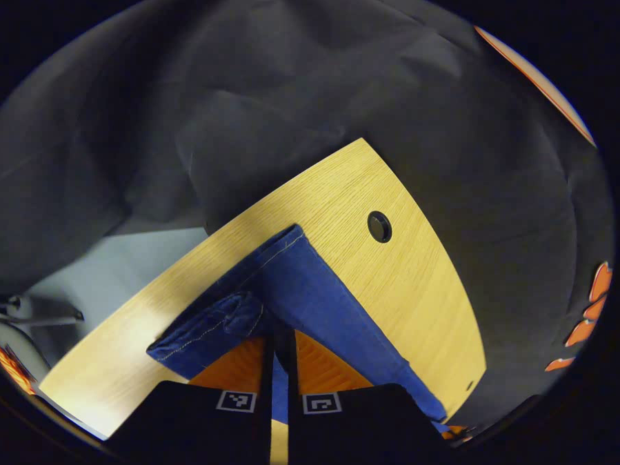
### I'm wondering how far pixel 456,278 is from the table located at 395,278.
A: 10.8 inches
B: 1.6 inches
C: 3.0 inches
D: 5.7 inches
A: 10.8 inches

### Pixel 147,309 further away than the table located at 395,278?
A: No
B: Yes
A: No

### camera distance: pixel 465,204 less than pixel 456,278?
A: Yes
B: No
A: Yes

